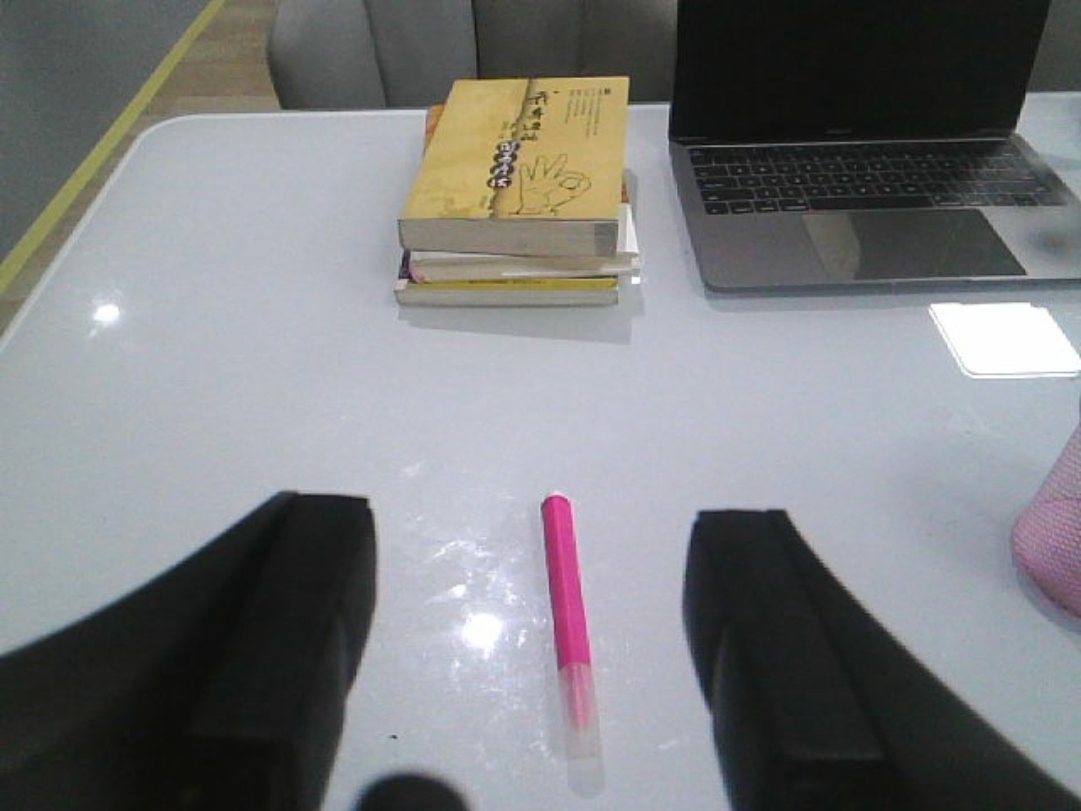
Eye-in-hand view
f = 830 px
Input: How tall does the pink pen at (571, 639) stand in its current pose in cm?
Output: 1.7
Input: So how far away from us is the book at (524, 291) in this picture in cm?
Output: 56.7
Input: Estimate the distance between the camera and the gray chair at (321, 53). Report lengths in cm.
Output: 92.3
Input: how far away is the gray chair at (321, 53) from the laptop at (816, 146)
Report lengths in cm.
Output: 54.7
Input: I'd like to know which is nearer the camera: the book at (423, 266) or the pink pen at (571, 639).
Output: pink pen
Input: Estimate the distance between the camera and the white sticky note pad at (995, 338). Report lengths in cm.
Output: 54.2
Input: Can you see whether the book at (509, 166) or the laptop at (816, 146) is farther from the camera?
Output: laptop
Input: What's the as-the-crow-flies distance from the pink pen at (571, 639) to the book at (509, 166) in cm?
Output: 34.0
